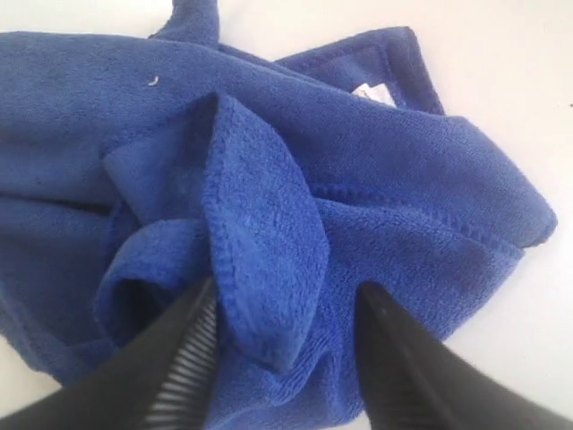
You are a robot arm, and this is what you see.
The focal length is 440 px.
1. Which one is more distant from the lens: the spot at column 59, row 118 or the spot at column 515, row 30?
the spot at column 515, row 30
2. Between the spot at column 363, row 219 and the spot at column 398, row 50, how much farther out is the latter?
5.5 cm
